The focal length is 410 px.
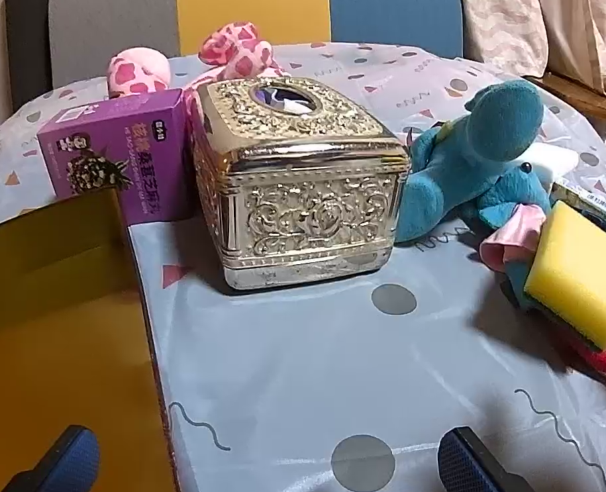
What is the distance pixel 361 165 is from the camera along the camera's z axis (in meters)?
0.228

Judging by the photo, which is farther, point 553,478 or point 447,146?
point 447,146

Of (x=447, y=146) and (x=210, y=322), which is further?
(x=447, y=146)

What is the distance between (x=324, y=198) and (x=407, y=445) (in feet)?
0.461

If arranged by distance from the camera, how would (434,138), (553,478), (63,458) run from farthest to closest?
(434,138)
(553,478)
(63,458)

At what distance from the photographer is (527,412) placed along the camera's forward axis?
0.190 metres

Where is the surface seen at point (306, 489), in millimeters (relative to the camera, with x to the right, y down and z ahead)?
(3, 108, 158)

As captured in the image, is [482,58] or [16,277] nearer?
[16,277]

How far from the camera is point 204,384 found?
203 millimetres

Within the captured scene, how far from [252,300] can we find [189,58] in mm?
683

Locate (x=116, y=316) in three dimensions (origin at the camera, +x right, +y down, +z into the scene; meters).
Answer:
(-0.121, 0.043, 0.242)

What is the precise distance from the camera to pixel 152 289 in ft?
0.863

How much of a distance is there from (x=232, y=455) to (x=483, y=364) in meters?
0.153

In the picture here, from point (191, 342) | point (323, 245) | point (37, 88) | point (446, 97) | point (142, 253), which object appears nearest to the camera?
point (191, 342)

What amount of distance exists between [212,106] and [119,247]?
0.131 meters

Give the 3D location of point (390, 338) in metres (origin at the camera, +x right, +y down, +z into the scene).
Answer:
(0.053, 0.054, 0.235)

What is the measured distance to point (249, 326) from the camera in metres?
0.239

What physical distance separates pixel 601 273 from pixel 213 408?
241 mm

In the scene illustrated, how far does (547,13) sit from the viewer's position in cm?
95.8

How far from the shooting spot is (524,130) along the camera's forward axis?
232 millimetres

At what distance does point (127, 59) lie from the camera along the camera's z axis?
367mm

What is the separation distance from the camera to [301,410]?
0.632 feet

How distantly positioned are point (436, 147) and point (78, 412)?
1.081ft
